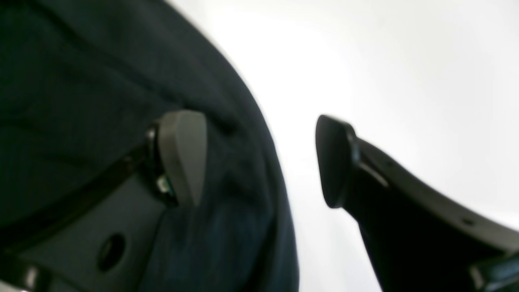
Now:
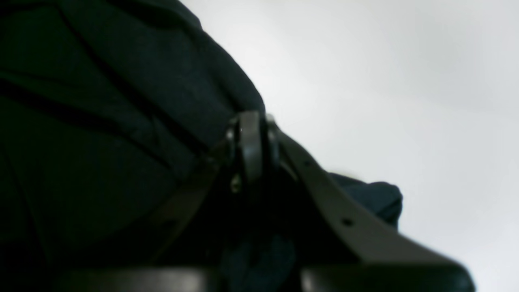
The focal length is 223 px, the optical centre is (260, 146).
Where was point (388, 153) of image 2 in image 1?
[313, 207]
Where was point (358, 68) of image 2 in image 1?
[293, 128]
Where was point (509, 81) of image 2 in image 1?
[419, 143]
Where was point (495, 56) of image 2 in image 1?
[410, 120]
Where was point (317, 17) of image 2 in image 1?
[260, 77]
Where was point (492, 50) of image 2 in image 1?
[408, 113]
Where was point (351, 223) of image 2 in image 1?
on the gripper
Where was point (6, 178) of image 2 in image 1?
out of view
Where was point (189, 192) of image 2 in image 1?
on the gripper
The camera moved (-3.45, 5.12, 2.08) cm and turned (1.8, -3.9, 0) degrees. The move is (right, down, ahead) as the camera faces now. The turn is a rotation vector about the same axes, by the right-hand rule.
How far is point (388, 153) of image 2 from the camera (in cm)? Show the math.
Same point in image 1: (313, 207)
Lens distortion: small
Without the rotation = (313, 207) rotated by (-1.8, 3.9, 0) degrees = (330, 216)
Shift in y = 216 - 153 = 63 px
Pixels from centre = 216 - 146 = 70 px
Depth = (focal length × move down - pixels from centre × move ahead) / shift = (223 × 5.12 - 70 × 2.08) / 63 = (1141.76 - 145.6) / 63 = 996.16 / 63 = 15.8 cm
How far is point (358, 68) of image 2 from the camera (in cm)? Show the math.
Same point in image 1: (293, 128)
Lens distortion: small
Without the rotation = (293, 128) rotated by (-1.8, 3.9, 0) degrees = (309, 135)
Shift in y = 135 - 68 = 67 px
Pixels from centre = 135 - 146 = -11 px
Depth = (focal length × move down - pixels from centre × move ahead) / shift = (223 × 5.12 - (-11) × 2.08) / 67 = (1141.76 - (-22.88)) / 67 = 1164.64 / 67 = 17.4 cm
